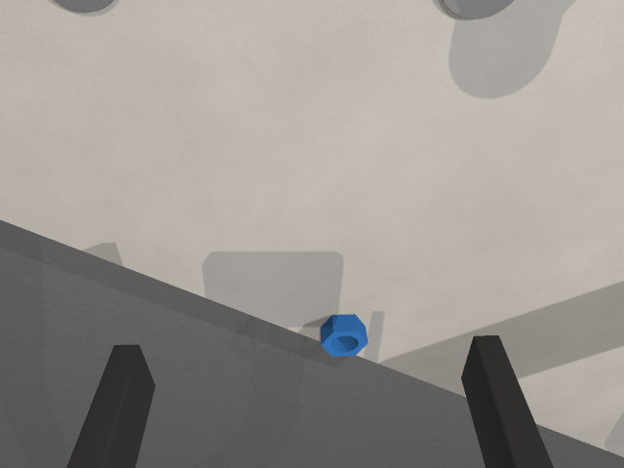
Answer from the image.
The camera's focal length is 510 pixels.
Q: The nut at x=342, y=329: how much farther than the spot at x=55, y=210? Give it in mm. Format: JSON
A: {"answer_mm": 42}
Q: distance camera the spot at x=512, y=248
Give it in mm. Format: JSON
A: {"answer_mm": 217}
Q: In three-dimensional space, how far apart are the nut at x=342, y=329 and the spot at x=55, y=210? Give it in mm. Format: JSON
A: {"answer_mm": 130}
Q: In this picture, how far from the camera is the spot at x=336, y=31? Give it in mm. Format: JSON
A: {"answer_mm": 153}
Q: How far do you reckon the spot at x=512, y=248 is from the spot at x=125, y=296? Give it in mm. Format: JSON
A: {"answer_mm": 1152}
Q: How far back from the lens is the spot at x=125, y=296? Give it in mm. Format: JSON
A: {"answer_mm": 1228}
